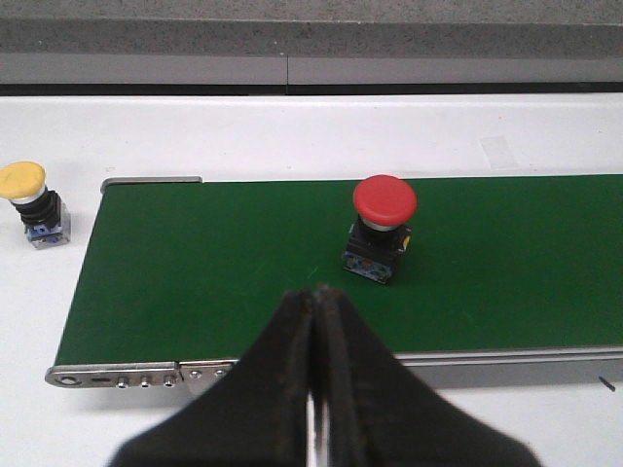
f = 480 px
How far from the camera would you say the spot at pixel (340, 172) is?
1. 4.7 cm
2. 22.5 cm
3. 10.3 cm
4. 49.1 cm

4

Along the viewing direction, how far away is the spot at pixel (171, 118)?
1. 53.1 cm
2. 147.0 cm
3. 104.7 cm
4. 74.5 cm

1

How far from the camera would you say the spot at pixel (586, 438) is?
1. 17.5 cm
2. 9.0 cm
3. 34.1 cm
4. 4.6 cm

3

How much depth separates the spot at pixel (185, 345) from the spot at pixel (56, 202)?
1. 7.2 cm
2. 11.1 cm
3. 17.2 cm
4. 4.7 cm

2

